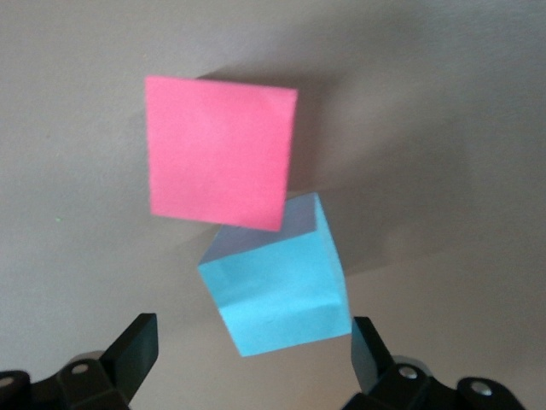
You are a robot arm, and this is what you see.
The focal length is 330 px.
Query: how much up/down does the arm need to go, in the gripper frame, to face the light blue block @ (x=275, y=284) straight on
No need to be exact. Reply in plain English.
Result: In the tool frame, the up-or-down offset from the tool line to the light blue block @ (x=275, y=284) is 1 inch up.
Query: Across and up/down, how far is the pink block @ (x=220, y=136) from where the TCP is pointing? No need to be exact. Reply in plain English.
Result: Relative to where the gripper currently aims, the pink block @ (x=220, y=136) lies 0 inches left and 4 inches up.
Query: Would you say the light blue block @ (x=275, y=284) is left or right of the gripper? Reply in plain English.
Result: For alignment with the light blue block @ (x=275, y=284), the direction of travel is right.
